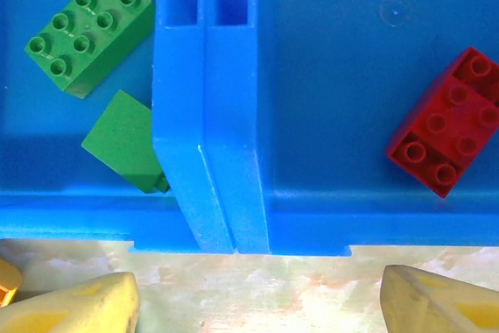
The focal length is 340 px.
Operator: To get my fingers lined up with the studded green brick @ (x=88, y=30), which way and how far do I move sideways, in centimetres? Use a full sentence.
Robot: The off-center distance of the studded green brick @ (x=88, y=30) from the gripper centerline is 8.4 centimetres left.
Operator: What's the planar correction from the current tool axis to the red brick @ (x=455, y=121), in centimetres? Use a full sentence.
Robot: To line the gripper up with the red brick @ (x=455, y=121) in its own frame, it should move 9.0 centimetres right and 2.0 centimetres up.
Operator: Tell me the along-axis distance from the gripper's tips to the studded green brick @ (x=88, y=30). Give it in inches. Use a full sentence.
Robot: In the pointing direction, the distance still to close between the jaws and the studded green brick @ (x=88, y=30) is 4.4 inches.
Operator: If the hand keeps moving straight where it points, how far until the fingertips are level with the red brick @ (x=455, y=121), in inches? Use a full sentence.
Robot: Ignoring sideways offset, the red brick @ (x=455, y=121) is ahead of the fingertips along the approach axis by 3.0 inches.
